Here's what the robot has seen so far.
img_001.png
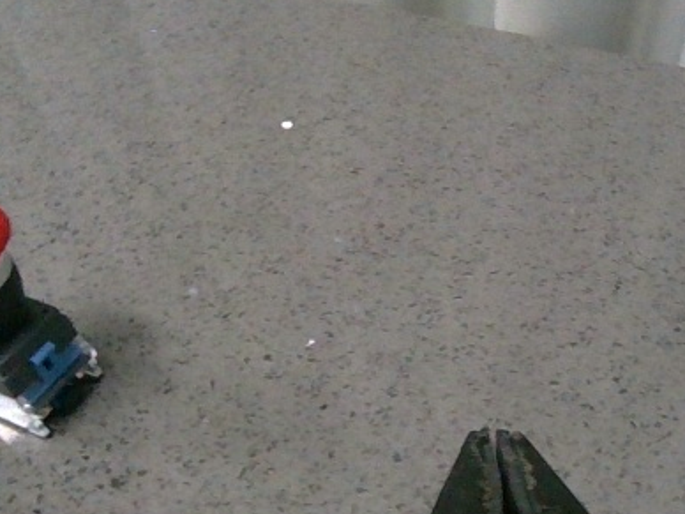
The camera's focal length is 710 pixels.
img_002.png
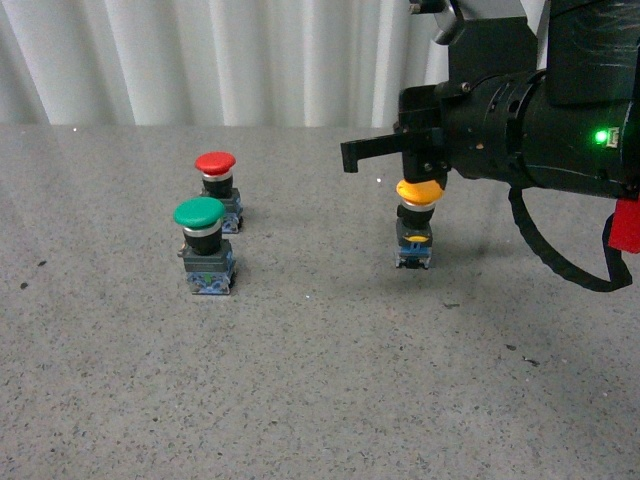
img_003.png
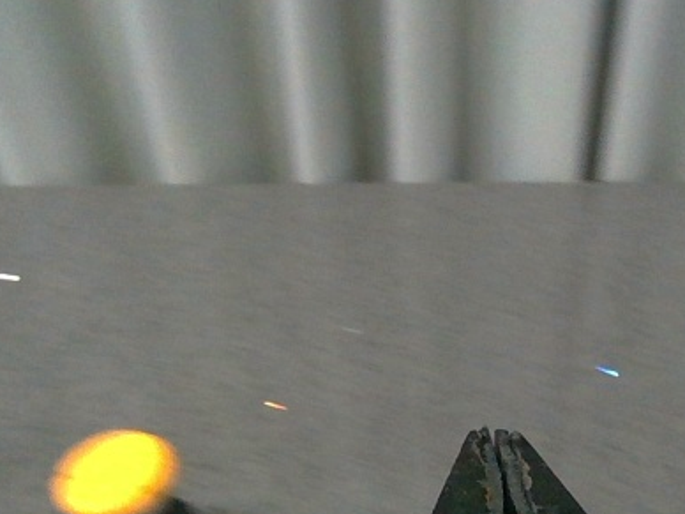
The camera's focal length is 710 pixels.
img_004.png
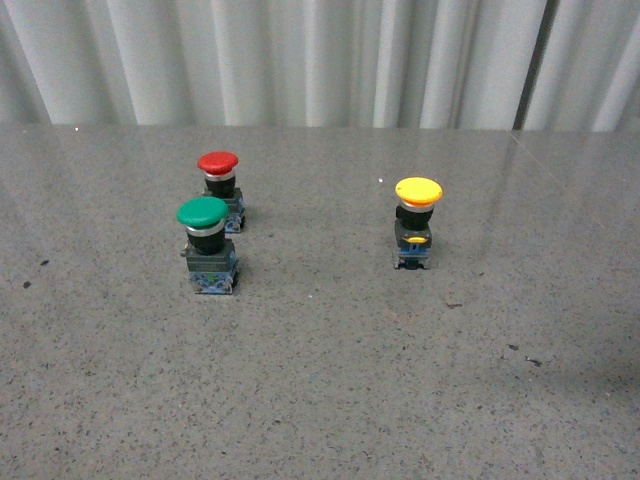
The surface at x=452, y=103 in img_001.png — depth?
14.8 inches

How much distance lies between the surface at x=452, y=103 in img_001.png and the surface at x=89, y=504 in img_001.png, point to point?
10.2 inches

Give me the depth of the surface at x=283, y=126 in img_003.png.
24.5 inches

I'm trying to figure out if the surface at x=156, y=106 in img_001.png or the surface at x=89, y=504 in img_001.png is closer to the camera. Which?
the surface at x=89, y=504 in img_001.png

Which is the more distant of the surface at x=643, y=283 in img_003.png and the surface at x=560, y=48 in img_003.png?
the surface at x=560, y=48 in img_003.png

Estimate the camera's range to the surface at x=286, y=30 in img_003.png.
21.8 inches

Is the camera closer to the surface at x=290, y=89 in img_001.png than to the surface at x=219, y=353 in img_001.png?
nope

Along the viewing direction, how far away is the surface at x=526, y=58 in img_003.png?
21.6 inches

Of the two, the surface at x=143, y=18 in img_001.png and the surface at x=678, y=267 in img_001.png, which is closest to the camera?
the surface at x=678, y=267 in img_001.png

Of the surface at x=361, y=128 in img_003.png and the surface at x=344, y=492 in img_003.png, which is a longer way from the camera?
the surface at x=361, y=128 in img_003.png

